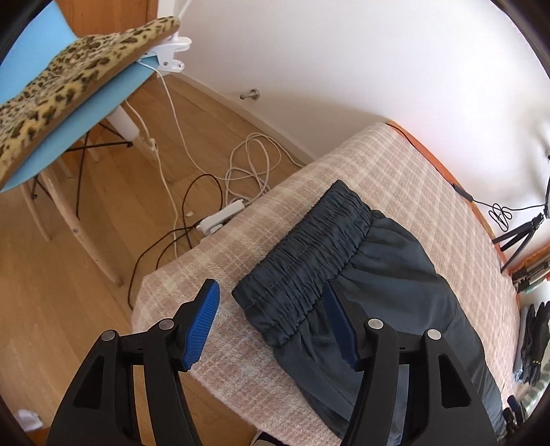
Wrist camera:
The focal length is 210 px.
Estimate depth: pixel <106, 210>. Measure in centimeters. Approximately 51.3 cm.
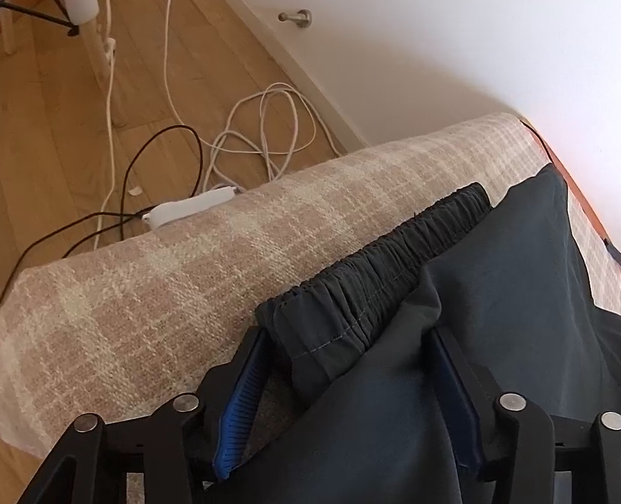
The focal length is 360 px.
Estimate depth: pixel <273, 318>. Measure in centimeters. Approximately 11.3 cm.
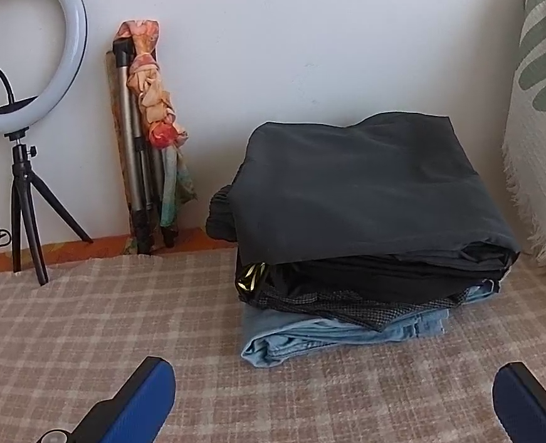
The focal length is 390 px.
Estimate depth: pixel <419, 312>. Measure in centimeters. Approximately 33.5 cm.
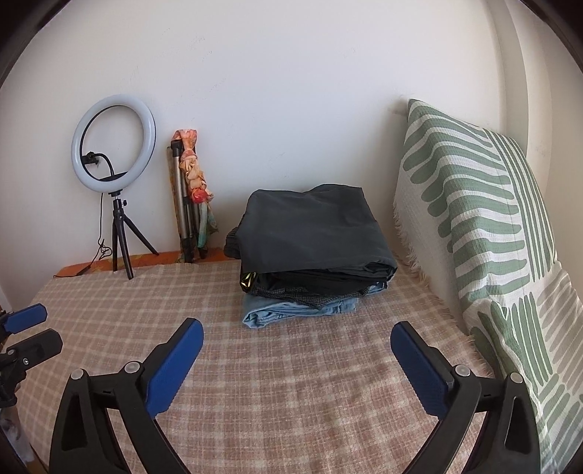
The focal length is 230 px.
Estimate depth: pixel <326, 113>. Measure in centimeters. Approximately 49.5 cm.
